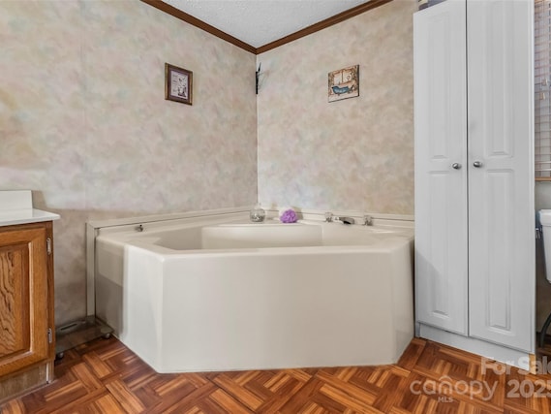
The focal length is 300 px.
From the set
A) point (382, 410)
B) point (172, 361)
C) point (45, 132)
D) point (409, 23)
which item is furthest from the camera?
point (409, 23)

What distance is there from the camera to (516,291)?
1.43 meters

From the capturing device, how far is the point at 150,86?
216 centimetres

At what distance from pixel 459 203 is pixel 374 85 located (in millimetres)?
1138

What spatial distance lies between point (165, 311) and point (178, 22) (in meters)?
2.10

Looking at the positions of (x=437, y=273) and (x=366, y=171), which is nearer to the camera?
(x=437, y=273)

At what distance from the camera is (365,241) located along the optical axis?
206 centimetres

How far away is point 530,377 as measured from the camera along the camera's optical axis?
1.39m

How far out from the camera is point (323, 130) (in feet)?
8.33

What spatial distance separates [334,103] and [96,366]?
235cm

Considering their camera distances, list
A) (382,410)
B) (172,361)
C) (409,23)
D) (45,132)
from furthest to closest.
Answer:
(409,23)
(45,132)
(172,361)
(382,410)

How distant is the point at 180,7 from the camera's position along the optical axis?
2236 millimetres

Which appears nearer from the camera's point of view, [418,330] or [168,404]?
[168,404]

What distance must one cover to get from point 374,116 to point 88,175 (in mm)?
1997

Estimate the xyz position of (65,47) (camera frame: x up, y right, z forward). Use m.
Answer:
(0.94, -1.23, 1.75)

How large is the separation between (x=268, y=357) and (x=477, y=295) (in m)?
1.08

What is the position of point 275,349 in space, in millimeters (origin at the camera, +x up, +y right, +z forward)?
(-680, 0, 1443)

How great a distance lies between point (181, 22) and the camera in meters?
2.31

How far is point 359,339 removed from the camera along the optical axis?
4.83 ft

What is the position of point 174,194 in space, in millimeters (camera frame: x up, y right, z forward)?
(97, -780, 2329)

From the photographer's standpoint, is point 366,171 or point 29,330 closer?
point 29,330

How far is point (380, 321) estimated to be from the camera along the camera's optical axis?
148 cm

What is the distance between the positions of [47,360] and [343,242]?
1.82 metres
